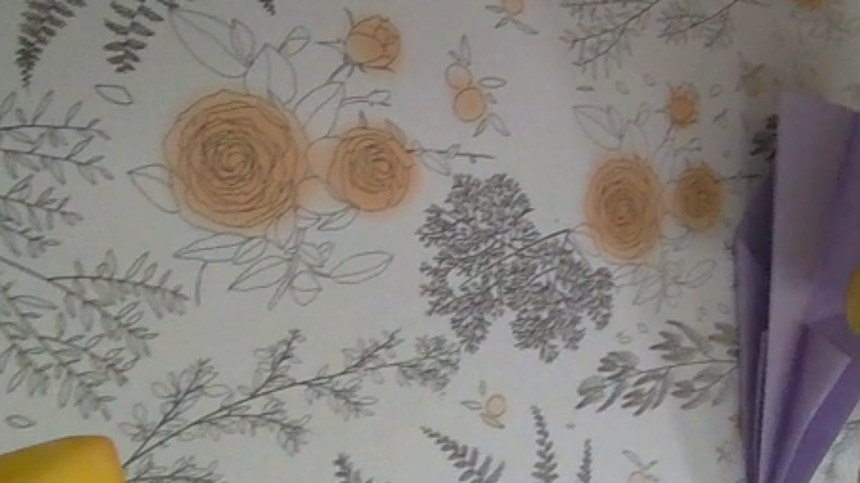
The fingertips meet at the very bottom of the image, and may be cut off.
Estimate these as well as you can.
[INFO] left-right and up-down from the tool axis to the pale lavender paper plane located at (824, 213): 15.5 centimetres right / 8.1 centimetres down
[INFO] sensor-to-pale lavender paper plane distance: 33.3 centimetres
